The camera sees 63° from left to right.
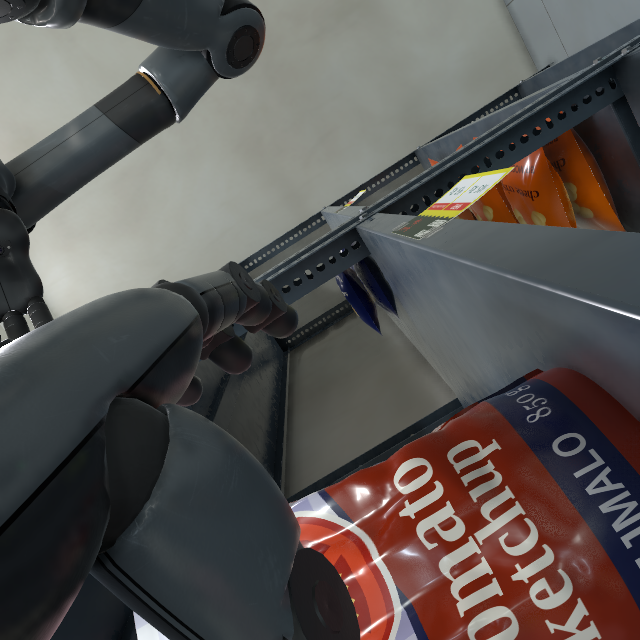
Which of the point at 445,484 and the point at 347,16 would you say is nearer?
the point at 445,484

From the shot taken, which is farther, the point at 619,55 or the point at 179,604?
the point at 619,55

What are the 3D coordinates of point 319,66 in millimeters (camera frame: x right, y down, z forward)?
(-2, -952, 1975)

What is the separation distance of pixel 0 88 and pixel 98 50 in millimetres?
391

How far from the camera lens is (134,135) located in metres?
0.635

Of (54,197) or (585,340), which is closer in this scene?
(585,340)

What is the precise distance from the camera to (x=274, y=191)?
81.23 inches

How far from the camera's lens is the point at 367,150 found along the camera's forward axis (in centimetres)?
204.7

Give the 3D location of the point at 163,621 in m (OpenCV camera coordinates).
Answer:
(-0.025, 0.048, 0.083)

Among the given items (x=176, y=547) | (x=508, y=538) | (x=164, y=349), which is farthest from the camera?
(x=508, y=538)

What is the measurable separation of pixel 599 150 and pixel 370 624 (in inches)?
36.33

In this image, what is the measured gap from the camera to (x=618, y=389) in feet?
0.568

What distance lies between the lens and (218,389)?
112.9cm

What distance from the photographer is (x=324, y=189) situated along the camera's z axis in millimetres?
2070

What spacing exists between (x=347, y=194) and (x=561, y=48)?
87.7 centimetres

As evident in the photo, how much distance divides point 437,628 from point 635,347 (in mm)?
105

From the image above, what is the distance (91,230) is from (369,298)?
1.534 meters

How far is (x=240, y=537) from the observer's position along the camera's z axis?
0.084 m

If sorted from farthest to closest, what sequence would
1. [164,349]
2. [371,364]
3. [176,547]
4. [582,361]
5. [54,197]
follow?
[371,364]
[54,197]
[582,361]
[164,349]
[176,547]

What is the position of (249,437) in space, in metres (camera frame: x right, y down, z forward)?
(-0.152, 0.254, 1.136)

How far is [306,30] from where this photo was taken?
76.65 inches

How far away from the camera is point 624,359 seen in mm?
155

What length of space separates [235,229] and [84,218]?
23.07 inches
